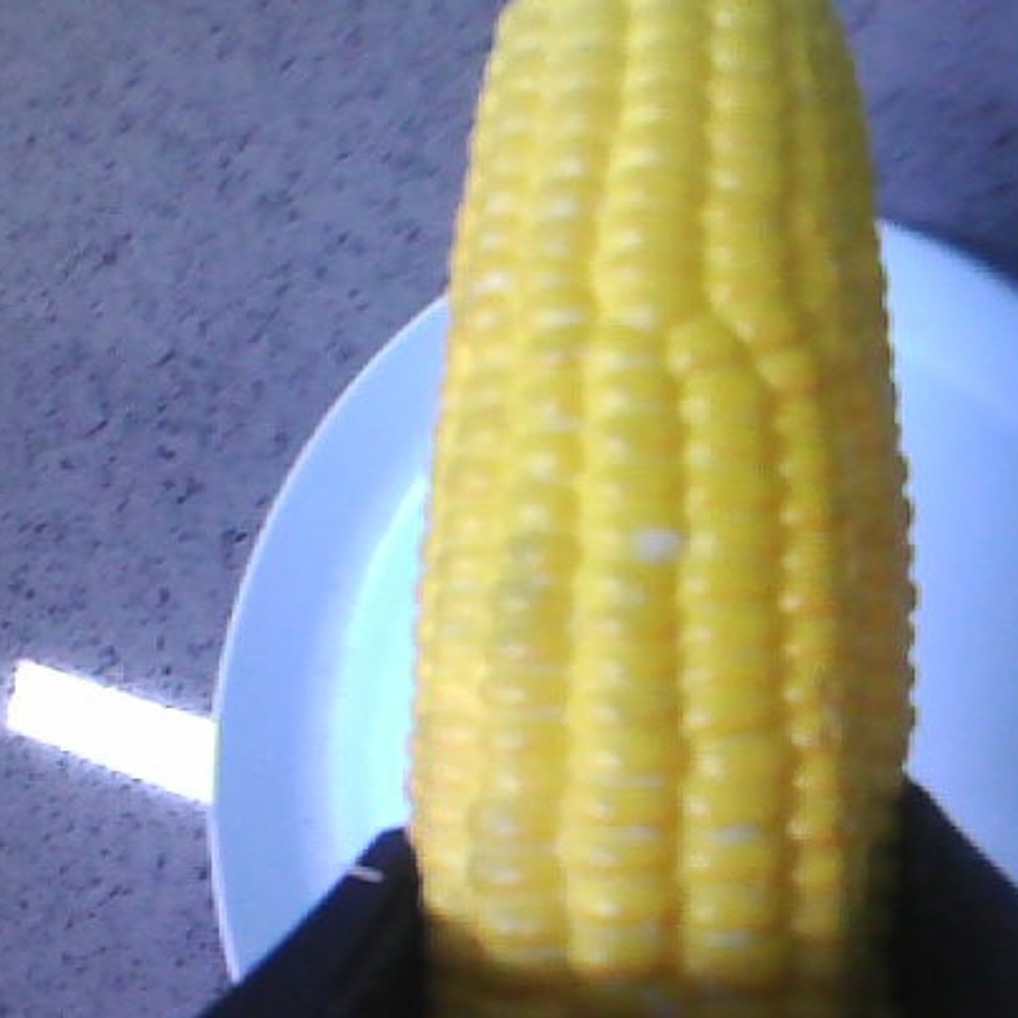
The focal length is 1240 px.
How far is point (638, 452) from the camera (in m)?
0.091
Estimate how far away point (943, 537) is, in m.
0.193
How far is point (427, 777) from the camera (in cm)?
9.5
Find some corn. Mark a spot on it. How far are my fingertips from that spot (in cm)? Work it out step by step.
Where the fingertips would meet: pixel (674, 915), depth ~ 11.7 cm
Corn: pixel (663, 716), depth ~ 8.6 cm
Ahead = object depth - fingertip depth = 8.6 - 11.7 = -3.1 cm
Right of the fingertips ~ -0.1 cm
Down from the fingertips ~ -2.2 cm
Distance = sqrt(ahead**2 + right**2 + down**2) = sqrt((-3.1)**2 + (-0.1)**2 + (-2.2)**2) = 3.8 cm
